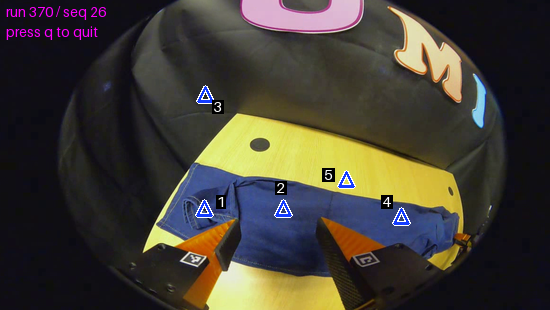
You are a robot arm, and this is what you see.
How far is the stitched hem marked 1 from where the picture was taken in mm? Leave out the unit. 239
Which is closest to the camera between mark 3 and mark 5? mark 5
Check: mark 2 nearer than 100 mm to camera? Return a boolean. false
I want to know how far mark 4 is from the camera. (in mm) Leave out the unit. 234
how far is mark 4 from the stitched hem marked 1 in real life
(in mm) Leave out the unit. 430
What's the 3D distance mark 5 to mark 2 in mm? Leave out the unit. 170
